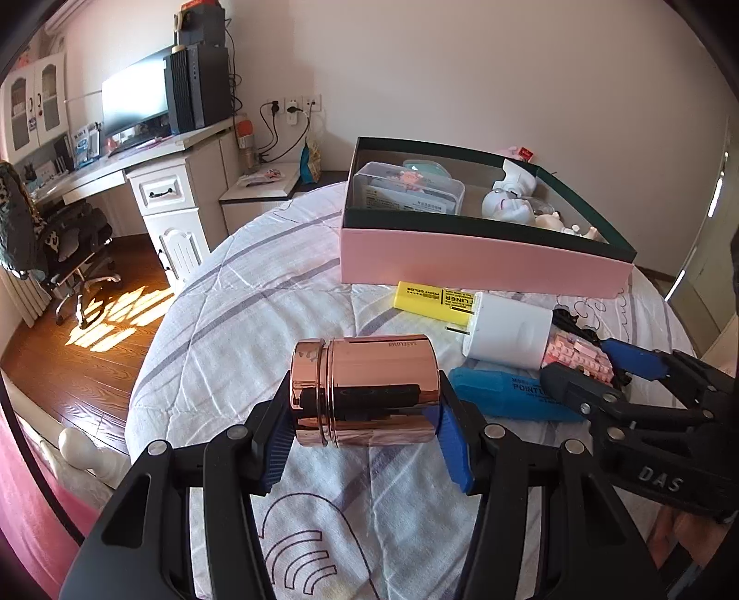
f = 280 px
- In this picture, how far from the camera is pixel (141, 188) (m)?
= 0.739
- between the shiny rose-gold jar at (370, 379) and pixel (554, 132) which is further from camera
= pixel (554, 132)
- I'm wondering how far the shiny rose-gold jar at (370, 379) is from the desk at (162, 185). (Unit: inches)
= 41.6
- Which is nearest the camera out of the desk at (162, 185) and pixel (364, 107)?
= desk at (162, 185)
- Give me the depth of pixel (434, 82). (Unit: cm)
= 95.0
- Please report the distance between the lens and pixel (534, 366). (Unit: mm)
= 144
